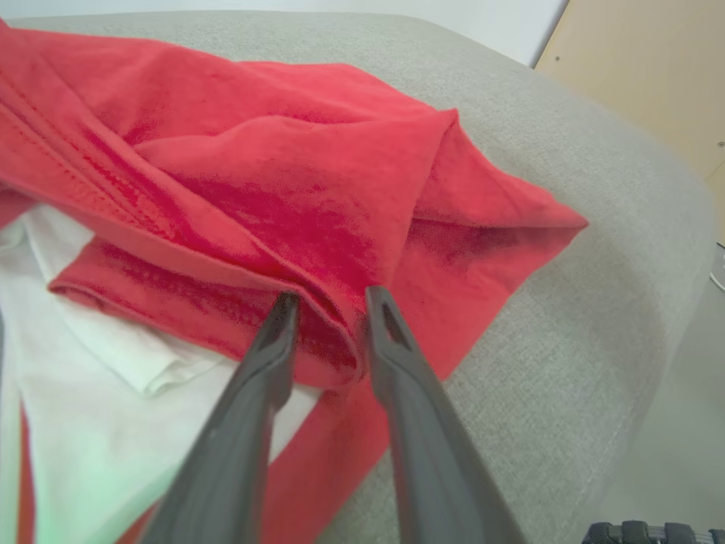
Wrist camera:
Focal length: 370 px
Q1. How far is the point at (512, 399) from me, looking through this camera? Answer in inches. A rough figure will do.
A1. 5 in

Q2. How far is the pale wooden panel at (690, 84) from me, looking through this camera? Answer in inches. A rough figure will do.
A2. 40 in

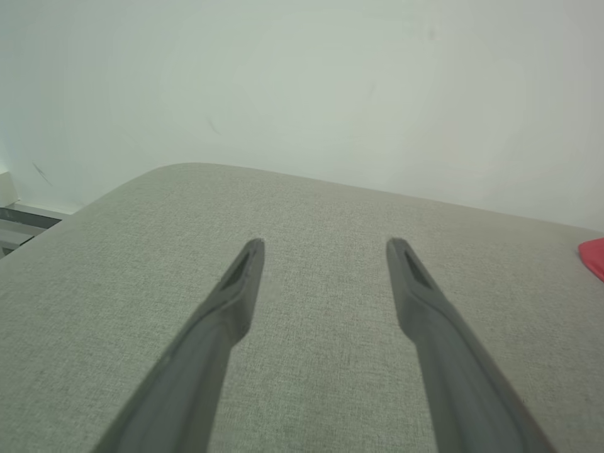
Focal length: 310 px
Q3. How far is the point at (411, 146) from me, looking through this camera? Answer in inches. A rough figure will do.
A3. 24 in

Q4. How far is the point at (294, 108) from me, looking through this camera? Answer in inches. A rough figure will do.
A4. 24 in

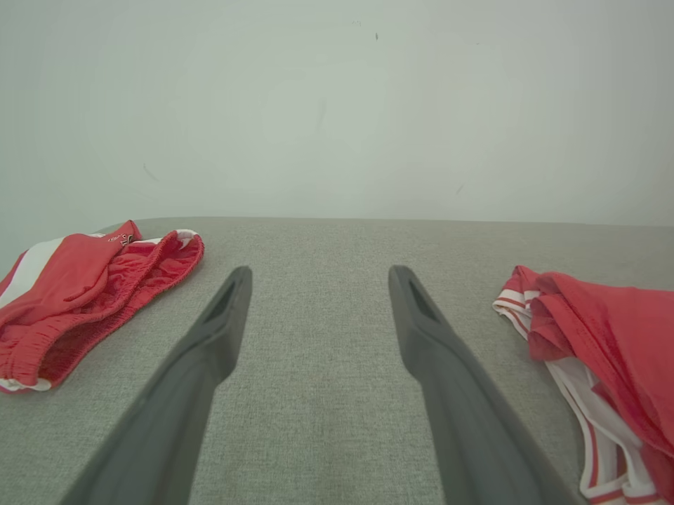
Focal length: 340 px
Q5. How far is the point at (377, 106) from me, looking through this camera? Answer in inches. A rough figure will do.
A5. 23 in

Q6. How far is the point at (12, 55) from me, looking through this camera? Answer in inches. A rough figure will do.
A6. 20 in

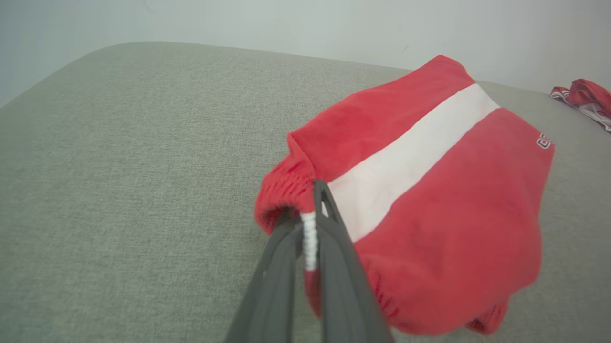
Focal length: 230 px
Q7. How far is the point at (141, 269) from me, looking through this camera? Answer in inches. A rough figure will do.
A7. 5 in

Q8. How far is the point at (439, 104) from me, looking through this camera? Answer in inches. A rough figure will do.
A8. 9 in

